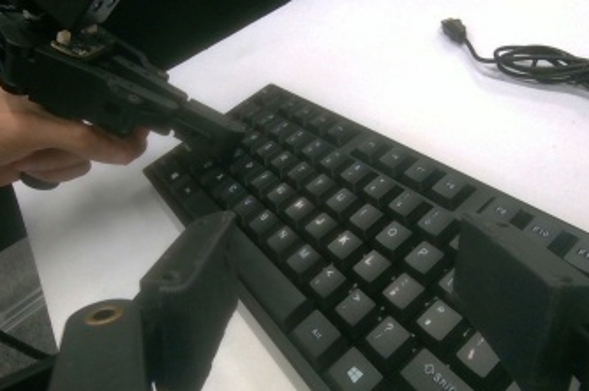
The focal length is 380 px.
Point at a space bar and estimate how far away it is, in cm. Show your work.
Pixel: (288, 305)
Edge pixels: (251, 293), (276, 268)
Size in the image = √((276 - 251)² + (293 - 268)²) = 35 px
Real size ≈ 1.7 cm
Distance = focal length × real size / size in the image = 380 × 1.7 / 35 = 18.5 cm
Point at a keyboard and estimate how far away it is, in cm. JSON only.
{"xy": [350, 206], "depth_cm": 20.3}
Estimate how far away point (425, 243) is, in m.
0.174
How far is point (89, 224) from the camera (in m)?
0.287
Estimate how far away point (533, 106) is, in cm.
25.2
